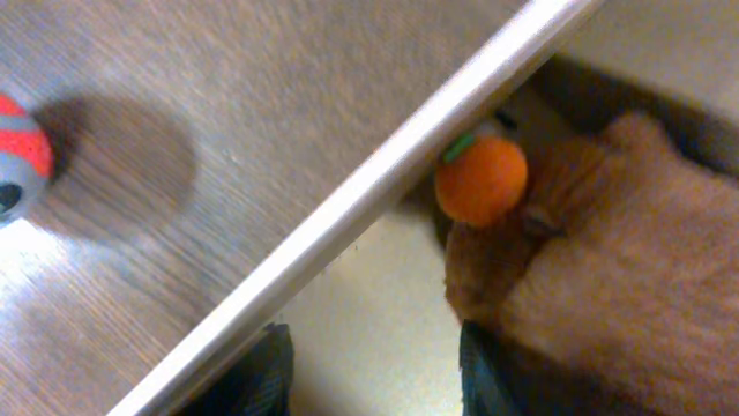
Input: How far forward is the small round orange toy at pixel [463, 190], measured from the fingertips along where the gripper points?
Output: It's 4.1 cm.
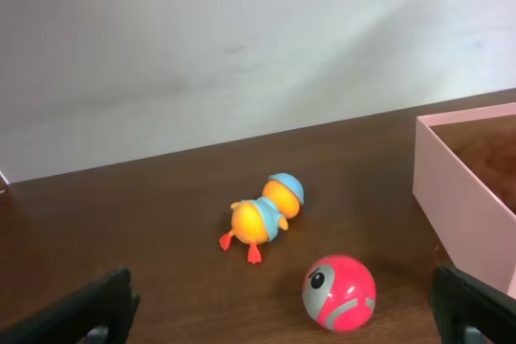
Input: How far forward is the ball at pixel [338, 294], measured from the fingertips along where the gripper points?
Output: It's 9.2 cm.
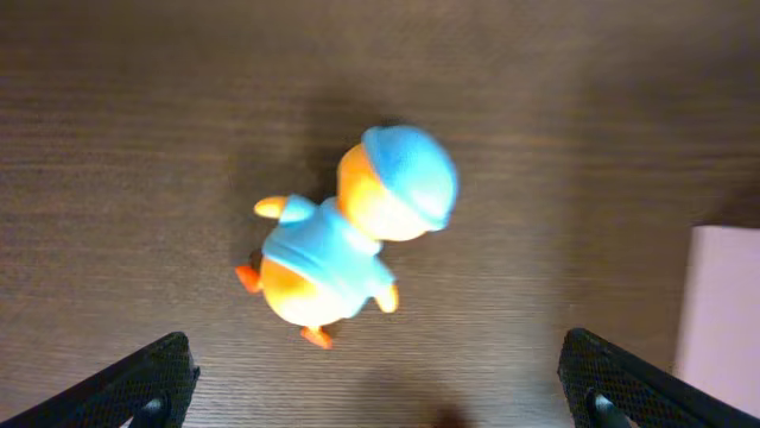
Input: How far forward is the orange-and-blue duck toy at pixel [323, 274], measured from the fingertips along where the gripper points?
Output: It's 6.6 cm.
